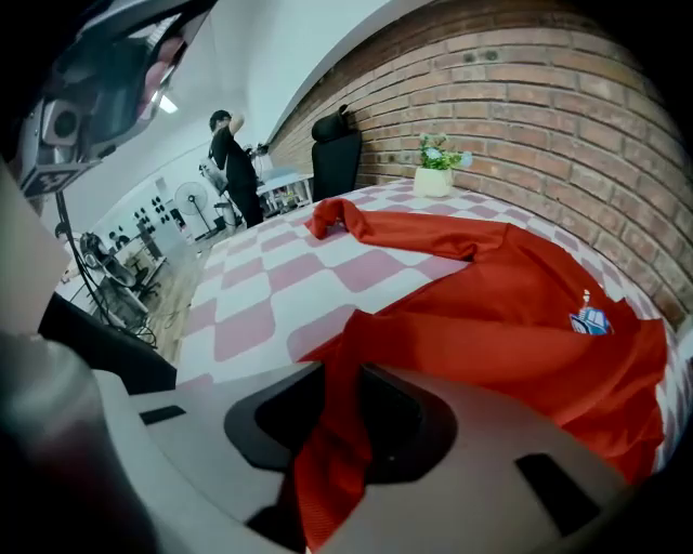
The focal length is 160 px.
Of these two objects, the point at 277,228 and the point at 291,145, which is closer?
the point at 277,228

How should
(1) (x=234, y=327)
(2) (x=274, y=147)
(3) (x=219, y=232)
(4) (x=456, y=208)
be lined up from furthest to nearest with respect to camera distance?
(3) (x=219, y=232)
(2) (x=274, y=147)
(4) (x=456, y=208)
(1) (x=234, y=327)

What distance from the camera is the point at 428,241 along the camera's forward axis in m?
0.213

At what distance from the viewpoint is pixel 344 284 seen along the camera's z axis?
7.84 inches

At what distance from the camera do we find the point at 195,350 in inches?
6.14

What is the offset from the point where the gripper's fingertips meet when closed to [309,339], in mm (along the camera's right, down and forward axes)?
(-24, 1, 45)

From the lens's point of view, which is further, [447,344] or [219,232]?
[219,232]

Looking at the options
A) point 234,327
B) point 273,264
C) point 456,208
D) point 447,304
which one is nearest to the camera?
point 447,304

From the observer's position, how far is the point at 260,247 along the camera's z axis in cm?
32.7

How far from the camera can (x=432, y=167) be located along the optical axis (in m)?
0.350

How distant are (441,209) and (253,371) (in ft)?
1.480

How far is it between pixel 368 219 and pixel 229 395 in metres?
0.343

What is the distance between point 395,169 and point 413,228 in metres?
0.605

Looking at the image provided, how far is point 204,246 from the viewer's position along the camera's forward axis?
2.873m

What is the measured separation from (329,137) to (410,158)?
1.713ft

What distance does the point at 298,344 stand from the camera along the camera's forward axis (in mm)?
149

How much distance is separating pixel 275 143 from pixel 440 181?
3064 mm

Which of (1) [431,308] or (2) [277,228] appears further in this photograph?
(2) [277,228]

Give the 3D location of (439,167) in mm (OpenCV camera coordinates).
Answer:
(255, -305, 338)

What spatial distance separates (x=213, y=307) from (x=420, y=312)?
0.899 ft

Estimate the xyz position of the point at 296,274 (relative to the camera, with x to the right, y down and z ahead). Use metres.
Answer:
(-0.066, -0.013, 0.231)

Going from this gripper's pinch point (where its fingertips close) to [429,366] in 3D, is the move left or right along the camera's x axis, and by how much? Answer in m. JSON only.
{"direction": "right", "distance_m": 0.075}

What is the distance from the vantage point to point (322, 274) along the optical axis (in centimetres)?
22.0

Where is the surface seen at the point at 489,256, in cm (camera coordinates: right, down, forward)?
(18.3, -3.3, 16.0)

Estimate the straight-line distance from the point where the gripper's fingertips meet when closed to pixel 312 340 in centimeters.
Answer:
4.8

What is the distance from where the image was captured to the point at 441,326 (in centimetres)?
12.3

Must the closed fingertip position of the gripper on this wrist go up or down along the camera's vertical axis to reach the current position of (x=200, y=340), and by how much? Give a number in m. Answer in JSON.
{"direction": "down", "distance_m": 0.021}
